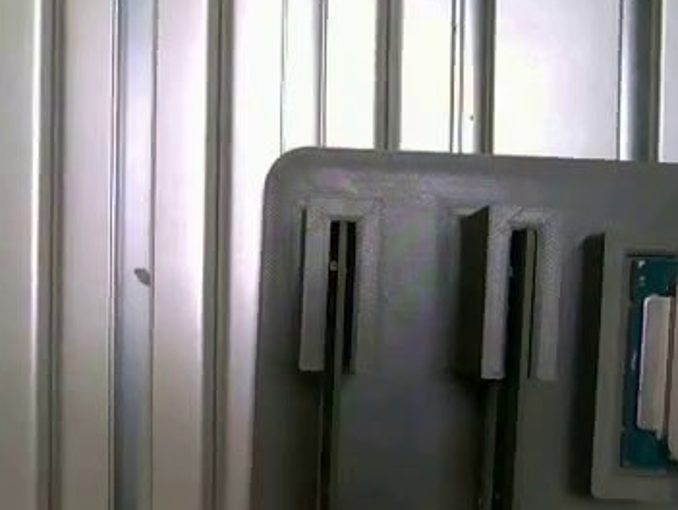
Taking depth into account, the spot at <416, 207> and the ram located at <327, 447> are 58 mm apart.
Straight-line distance, the spot at <377, 391> to the spot at <406, 294>: 23 mm.
The z-distance from the camera to the spot at <377, 391> is 174 mm.
